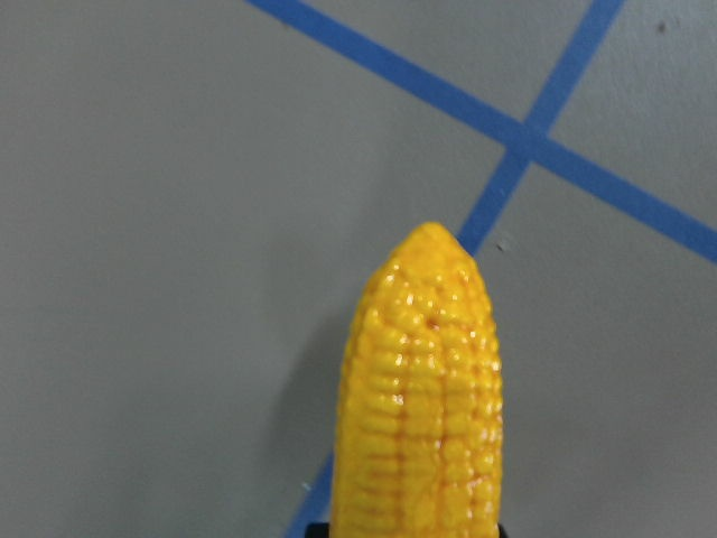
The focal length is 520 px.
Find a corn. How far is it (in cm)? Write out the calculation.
Location: (419, 430)
Endpoints: (341, 378), (501, 387)
Size in the image = sqrt((501 - 341)^2 + (387 - 378)^2) = 160 px
Physical size: about 3.9 cm
Depth = focal length * physical size / size in the image = 520 * 3.9 / 160 = 12.7 cm
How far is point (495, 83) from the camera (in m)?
0.194
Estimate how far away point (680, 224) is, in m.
0.188
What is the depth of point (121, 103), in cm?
21.3
